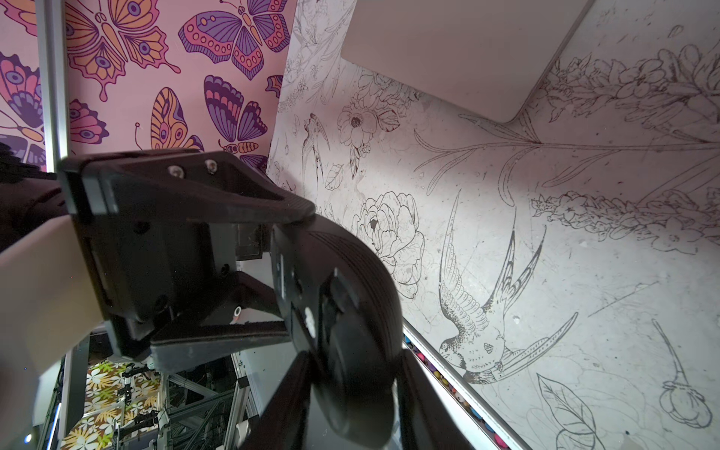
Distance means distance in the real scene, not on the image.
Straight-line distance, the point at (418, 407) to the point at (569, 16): 27 centimeters.
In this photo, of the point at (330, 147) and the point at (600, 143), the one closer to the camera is the point at (600, 143).
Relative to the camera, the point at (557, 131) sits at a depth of 20 centimeters.
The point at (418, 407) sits 7 centimeters from the camera.
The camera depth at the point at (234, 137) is 69 centimeters.
